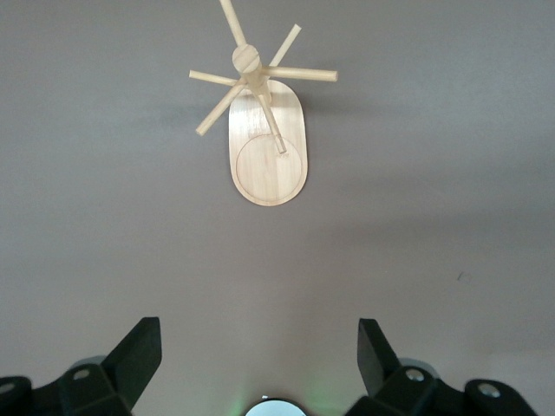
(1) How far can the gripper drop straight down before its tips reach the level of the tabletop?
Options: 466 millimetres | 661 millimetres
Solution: 466 millimetres
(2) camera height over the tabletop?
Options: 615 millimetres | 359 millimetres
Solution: 615 millimetres
